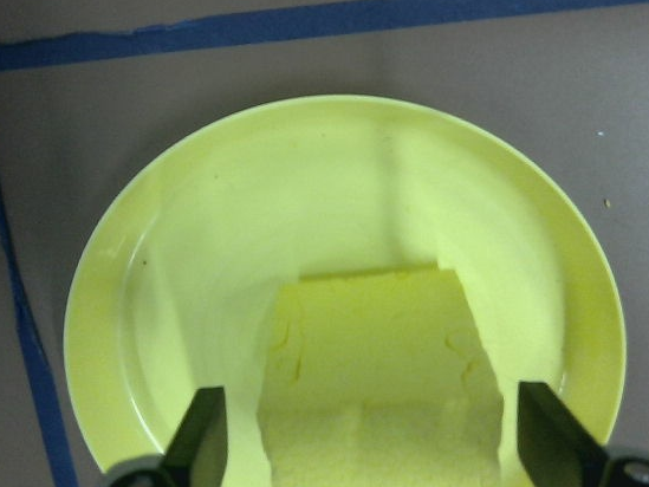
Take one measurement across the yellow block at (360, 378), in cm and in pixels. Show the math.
Physical size ≈ 6.1 cm
Edges: (265, 378), (494, 378)
Apparent size = 494 - 265 = 229 px
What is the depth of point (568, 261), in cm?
18.5
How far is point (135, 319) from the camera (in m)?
0.196
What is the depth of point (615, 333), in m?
0.183
